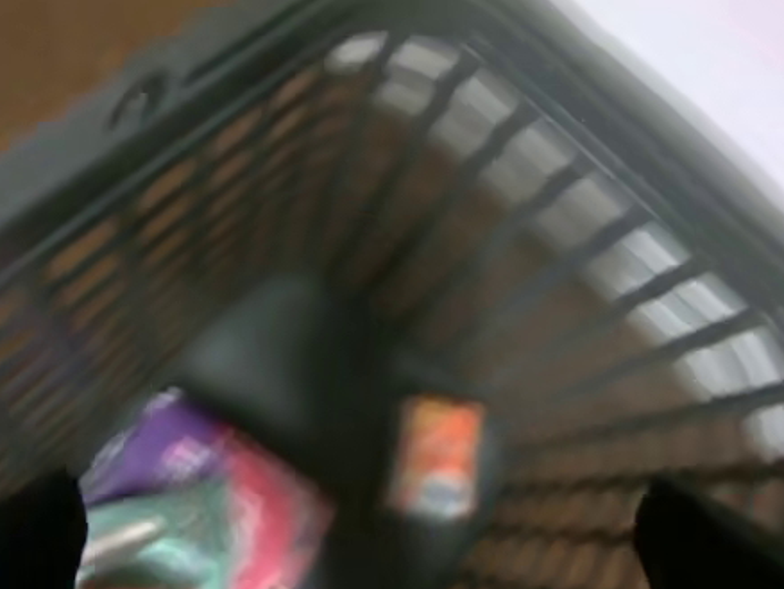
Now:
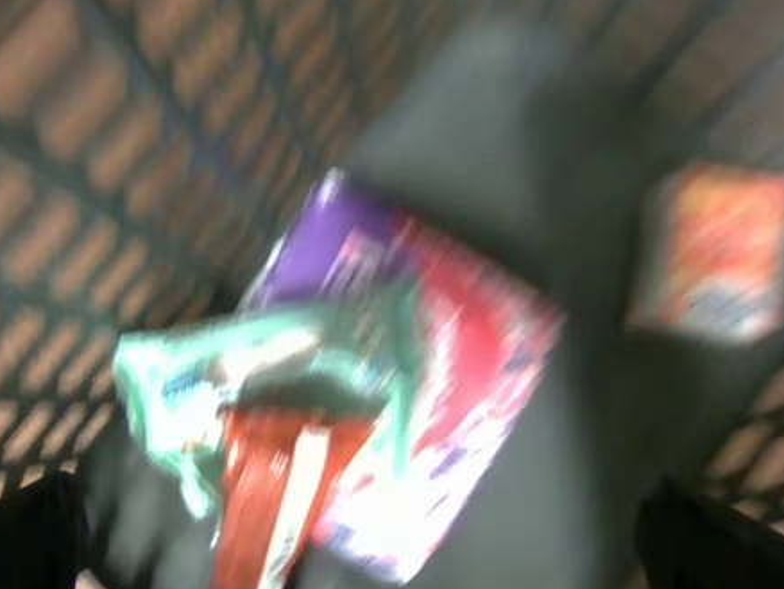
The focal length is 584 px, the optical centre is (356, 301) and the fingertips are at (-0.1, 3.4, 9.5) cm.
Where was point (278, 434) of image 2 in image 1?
out of view
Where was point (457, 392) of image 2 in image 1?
[257, 567]
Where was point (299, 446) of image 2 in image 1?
out of view
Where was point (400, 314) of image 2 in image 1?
[219, 505]
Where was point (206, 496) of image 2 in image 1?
out of view
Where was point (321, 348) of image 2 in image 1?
[160, 535]
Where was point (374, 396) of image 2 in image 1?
[199, 573]
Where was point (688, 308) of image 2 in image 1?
[416, 495]
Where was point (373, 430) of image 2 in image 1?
out of view
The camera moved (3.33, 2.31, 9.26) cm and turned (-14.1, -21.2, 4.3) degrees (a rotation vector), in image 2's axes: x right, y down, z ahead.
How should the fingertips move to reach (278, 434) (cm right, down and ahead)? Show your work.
Match in image 1: out of view, so can't triangulate
Estimated depth: about 18.8 cm
Right of the camera = (x - centre x) * depth / focal length = (278 - 356) * 18.8 / 584 = -2.5 cm
Down from the camera = (y - centre y) * depth / focal length = (434 - 301) * 18.8 / 584 = 4.3 cm
Offset = (right, down, depth) - fingertips = (-2.5, 4.3, 18.8) - (-0.1, 3.4, 9.5) = (-2.4, 0.9, 9.3) cm
If I closed now, would that point be between the fingertips? no
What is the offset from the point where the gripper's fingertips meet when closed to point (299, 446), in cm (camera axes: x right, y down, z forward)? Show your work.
Match in image 1: out of view, so can't triangulate
Estimated depth: about 18.6 cm
Right of the camera = (x - centre x) * depth / focal length = (299 - 356) * 18.6 / 584 = -1.8 cm
Down from the camera = (y - centre y) * depth / focal length = (446 - 301) * 18.6 / 584 = 4.6 cm
Offset = (right, down, depth) - fingertips = (-1.8, 4.6, 18.6) - (-0.1, 3.4, 9.5) = (-1.7, 1.2, 9.1) cm
If I closed now, would that point be between the fingertips? no
